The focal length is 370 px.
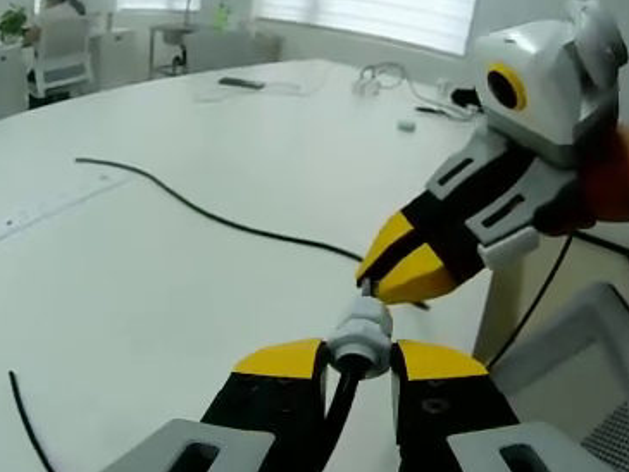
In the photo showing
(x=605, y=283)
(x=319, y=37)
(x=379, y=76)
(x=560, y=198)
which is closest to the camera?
(x=560, y=198)

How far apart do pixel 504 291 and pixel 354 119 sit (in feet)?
4.044

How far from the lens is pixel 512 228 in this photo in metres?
0.168

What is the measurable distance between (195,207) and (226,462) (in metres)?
0.506

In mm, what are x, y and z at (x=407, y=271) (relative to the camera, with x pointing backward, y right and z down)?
(-196, 50, 20)

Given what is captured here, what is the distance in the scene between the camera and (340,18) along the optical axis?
7.780ft

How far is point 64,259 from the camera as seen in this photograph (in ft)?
1.277

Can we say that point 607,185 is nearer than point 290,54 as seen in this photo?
Yes

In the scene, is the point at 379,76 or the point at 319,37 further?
the point at 319,37

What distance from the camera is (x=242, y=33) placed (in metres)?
1.619

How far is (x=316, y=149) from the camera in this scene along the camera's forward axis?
2.602 ft

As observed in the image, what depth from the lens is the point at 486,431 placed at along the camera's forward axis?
64mm

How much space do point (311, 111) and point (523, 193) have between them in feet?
3.112

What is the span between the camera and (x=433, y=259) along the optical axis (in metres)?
0.189

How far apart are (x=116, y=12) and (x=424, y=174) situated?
4.860m

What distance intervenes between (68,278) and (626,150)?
537 mm

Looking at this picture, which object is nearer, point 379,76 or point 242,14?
point 379,76

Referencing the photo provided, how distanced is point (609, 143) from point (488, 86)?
84mm

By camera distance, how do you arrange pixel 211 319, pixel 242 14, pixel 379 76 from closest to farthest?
1. pixel 211 319
2. pixel 379 76
3. pixel 242 14

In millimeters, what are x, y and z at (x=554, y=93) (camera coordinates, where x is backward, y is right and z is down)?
(-133, 111, -63)

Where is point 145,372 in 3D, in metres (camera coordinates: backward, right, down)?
(-0.296, -0.157, 0.130)

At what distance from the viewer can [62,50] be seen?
207.9cm

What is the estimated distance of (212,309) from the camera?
1.240ft
